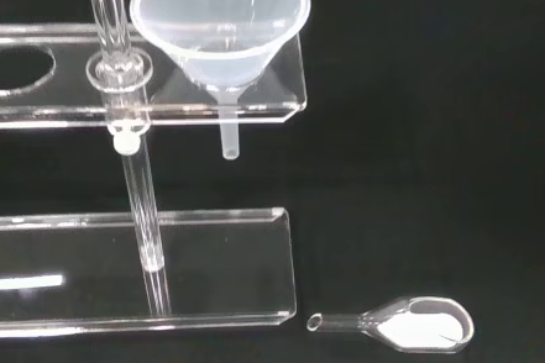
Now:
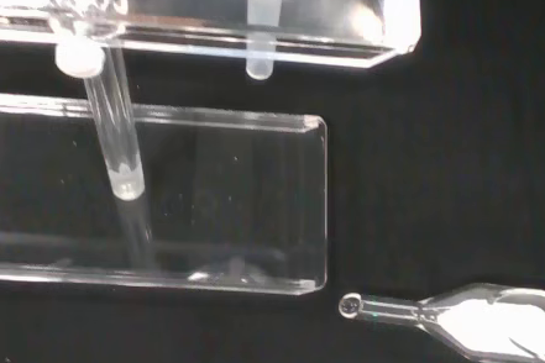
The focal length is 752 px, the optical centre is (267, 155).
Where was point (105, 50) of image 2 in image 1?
[140, 136]
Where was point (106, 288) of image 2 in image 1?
[141, 331]
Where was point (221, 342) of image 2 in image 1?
[226, 359]
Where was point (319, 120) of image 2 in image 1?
[283, 210]
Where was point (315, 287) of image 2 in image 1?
[289, 315]
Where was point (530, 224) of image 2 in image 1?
[438, 263]
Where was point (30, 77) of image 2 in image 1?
[81, 204]
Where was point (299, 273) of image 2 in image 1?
[277, 307]
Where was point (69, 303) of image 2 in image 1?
[116, 343]
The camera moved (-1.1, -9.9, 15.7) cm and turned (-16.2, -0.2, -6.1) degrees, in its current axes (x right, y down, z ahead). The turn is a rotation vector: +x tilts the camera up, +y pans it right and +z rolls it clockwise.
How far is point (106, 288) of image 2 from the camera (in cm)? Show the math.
In image 1: (141, 331)
Lens distortion: small
With the camera's turn undone = (141, 331) rotated by (16.2, 0.2, 6.1) degrees = (140, 102)
Disparity in y = 102 - 288 = -186 px
Pixels from centre = 102 - 155 = -53 px
Depth = (focal length * move down - pixels from centre * move ahead) / disparity = (752 * (-9.9) - (-53) * 15.7) / (-186) = (-7444.8 - (-832.1)) / (-186) = -6612.7 / (-186) = 35.6 cm
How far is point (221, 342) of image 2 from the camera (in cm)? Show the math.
In image 1: (226, 359)
Lens distortion: small
With the camera's turn undone = (226, 359) rotated by (16.2, 0.2, 6.1) degrees = (220, 137)
Disparity in y = 137 - 342 = -205 px
Pixels from centre = 137 - 155 = -18 px
Depth = (focal length * move down - pixels from centre * move ahead) / disparity = (752 * (-9.9) - (-18) * 15.7) / (-205) = (-7444.8 - (-282.6)) / (-205) = -7162.2 / (-205) = 34.9 cm
